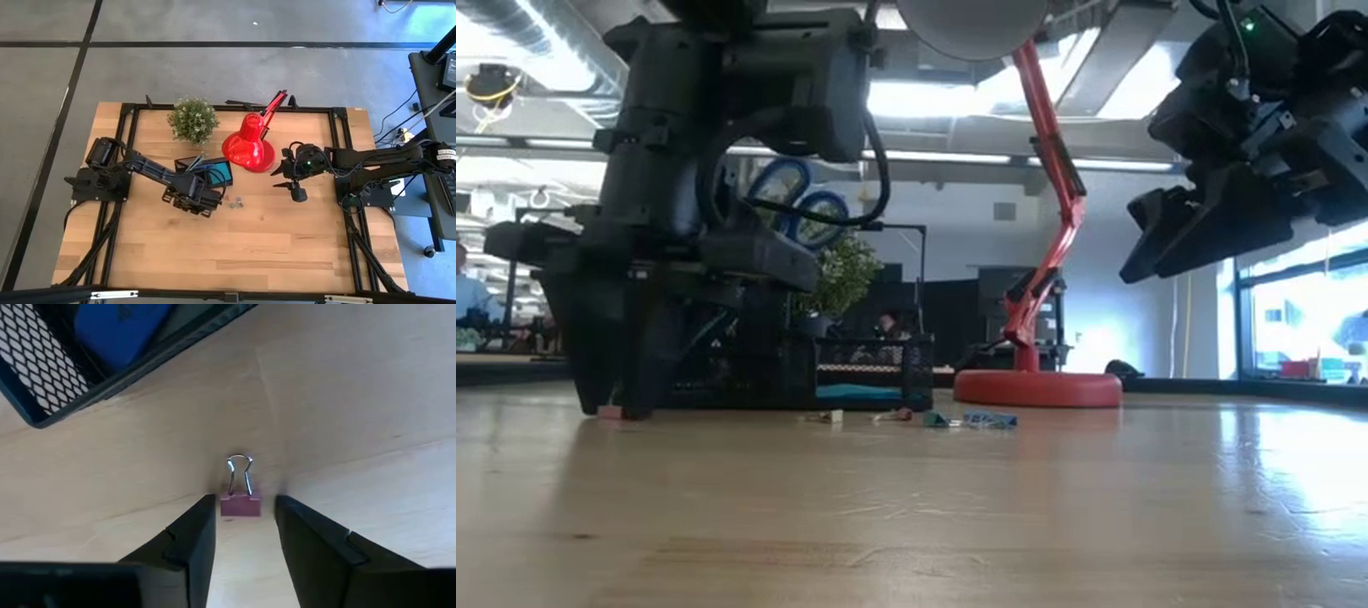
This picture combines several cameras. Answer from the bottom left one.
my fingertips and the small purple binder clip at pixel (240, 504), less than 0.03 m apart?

Yes.

